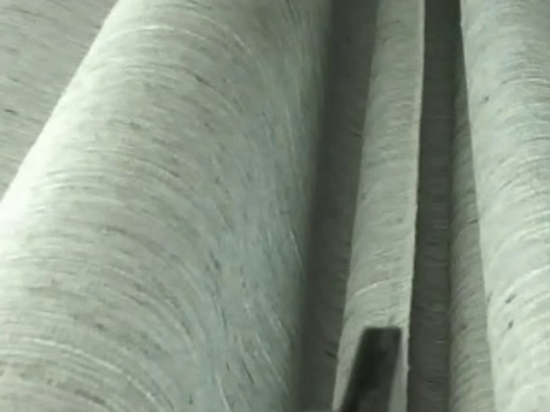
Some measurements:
How far does the surface at (128, 404) sit from the surface at (107, 104)? (in millimeters)
Answer: approximately 125 mm
How far does the surface at (77, 315) sit from the surface at (145, 124)? (in millimeters)
Answer: approximately 91 mm
How far does the surface at (189, 93) sit from the surface at (216, 9)? (in millimeters)
Answer: approximately 70 mm
What distance is the surface at (145, 124) from the camera at? (in millimeters)
Answer: approximately 329 mm
For this image, is the surface at (189, 93) less than 800 mm away from the camera?
Answer: yes
